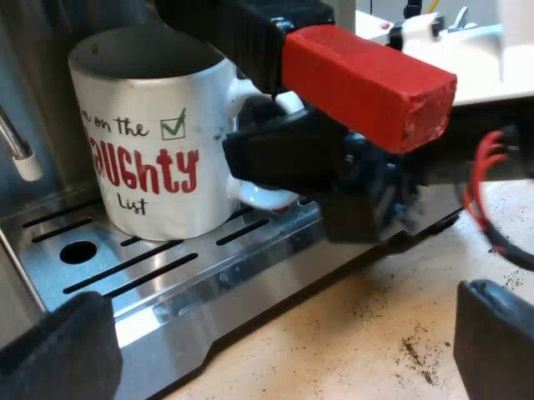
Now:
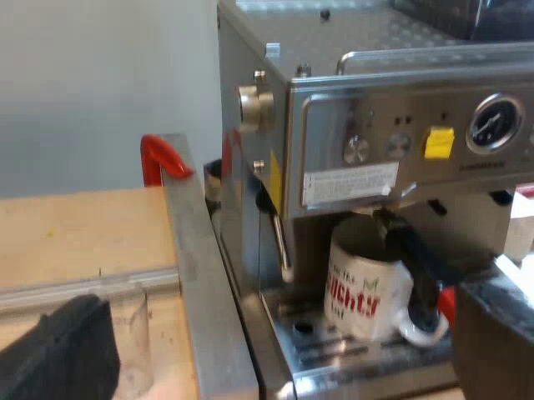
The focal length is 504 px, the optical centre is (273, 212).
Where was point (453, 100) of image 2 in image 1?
out of view
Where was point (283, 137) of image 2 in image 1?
out of view
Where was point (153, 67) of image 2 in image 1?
out of view
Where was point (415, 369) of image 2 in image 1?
[283, 261]
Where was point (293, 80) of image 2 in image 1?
out of view
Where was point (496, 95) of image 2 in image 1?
out of view
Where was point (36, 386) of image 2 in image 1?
on the gripper
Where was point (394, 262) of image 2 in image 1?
[202, 71]
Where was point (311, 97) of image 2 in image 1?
out of view
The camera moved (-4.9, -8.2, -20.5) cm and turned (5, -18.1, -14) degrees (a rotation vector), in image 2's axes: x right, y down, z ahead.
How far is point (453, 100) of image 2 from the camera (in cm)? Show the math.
In image 1: out of view, so can't triangulate
Estimated depth ≈ 33.7 cm
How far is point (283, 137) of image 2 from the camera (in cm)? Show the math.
In image 1: out of view, so can't triangulate
Estimated depth ≈ 32.2 cm
